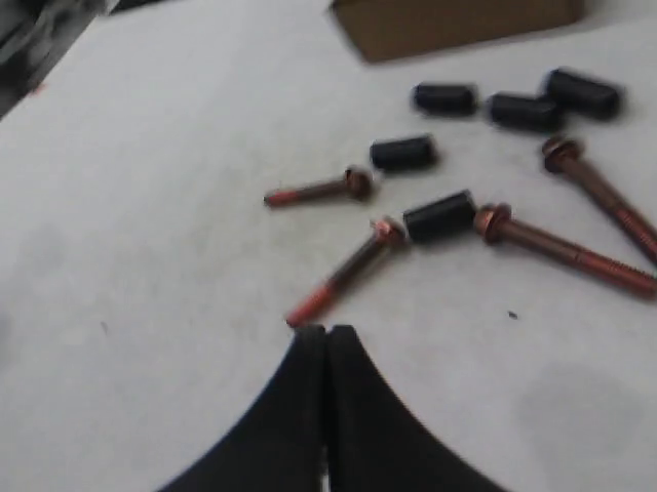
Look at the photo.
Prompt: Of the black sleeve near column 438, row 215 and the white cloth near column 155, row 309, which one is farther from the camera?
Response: the white cloth

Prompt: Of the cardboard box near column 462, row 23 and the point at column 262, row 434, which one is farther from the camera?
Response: the cardboard box near column 462, row 23

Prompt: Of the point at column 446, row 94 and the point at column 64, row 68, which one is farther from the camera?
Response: the point at column 64, row 68

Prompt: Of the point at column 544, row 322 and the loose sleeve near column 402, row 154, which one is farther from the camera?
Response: the loose sleeve near column 402, row 154

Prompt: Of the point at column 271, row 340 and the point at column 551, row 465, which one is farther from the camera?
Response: the point at column 271, row 340

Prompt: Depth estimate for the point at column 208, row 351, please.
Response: 26.9 centimetres

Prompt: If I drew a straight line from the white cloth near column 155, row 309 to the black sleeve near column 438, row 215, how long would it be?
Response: 18.5 centimetres

